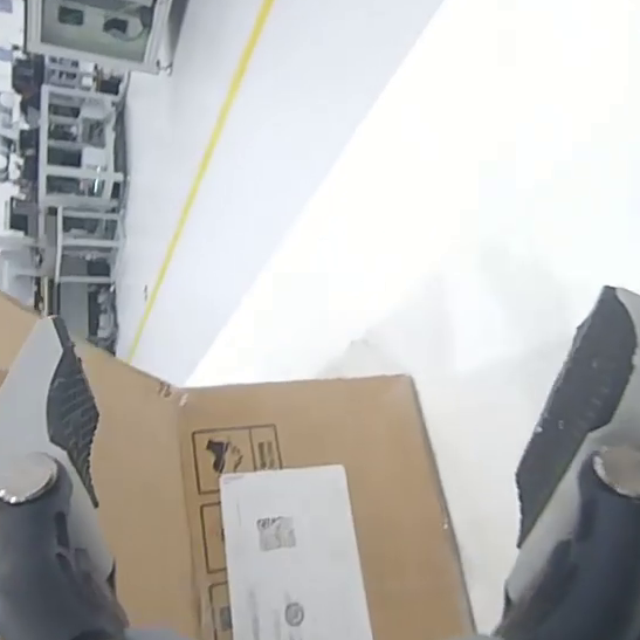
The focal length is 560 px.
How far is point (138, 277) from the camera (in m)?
4.507
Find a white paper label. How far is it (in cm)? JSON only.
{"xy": [297, 597], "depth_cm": 29.3}
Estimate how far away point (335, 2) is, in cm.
171.0
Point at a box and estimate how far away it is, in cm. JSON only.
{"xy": [167, 446], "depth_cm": 28.8}
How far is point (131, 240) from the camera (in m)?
4.753
